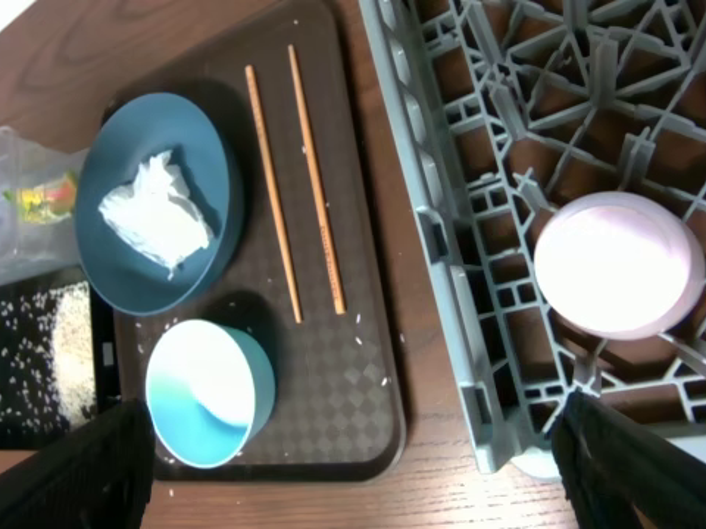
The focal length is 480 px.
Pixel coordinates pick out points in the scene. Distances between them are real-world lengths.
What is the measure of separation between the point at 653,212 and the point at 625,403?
0.158 meters

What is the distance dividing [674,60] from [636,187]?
7.8cm

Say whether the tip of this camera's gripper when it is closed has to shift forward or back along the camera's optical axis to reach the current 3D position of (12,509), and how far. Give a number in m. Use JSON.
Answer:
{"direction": "back", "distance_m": 0.038}

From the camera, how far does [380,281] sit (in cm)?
36.7

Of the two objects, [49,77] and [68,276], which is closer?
[68,276]

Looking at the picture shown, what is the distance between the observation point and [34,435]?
0.561m

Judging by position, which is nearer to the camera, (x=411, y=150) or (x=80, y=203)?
(x=411, y=150)

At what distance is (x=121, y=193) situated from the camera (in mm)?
473

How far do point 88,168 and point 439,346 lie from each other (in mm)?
378

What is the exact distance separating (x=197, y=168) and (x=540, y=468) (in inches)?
14.84

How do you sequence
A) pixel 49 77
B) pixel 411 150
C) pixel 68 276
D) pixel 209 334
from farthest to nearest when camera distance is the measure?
1. pixel 49 77
2. pixel 68 276
3. pixel 209 334
4. pixel 411 150

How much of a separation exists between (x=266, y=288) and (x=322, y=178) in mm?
107

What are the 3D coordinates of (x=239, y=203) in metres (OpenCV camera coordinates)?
(-0.098, -0.053, 0.410)

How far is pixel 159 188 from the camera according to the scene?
1.443 ft

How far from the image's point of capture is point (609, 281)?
7.42 inches

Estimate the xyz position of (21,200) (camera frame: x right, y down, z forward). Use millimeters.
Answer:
(-307, -59, 434)

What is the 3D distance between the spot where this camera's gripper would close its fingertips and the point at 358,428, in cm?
29.5

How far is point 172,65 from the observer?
480 mm

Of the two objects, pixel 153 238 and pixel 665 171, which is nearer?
pixel 665 171

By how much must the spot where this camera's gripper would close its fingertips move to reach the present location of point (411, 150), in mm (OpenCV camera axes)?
(33, -97, 167)

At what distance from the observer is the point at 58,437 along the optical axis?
541mm

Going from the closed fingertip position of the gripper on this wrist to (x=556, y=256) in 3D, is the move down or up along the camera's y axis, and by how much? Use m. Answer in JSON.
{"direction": "up", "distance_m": 0.038}

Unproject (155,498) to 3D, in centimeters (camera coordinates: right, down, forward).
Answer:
(-19.8, 23.4, 47.2)

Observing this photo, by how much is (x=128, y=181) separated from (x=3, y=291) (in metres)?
0.275

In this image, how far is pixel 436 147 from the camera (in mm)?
298

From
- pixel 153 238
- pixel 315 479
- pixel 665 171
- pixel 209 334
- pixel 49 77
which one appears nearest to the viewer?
pixel 665 171

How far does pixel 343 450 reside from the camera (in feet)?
1.245
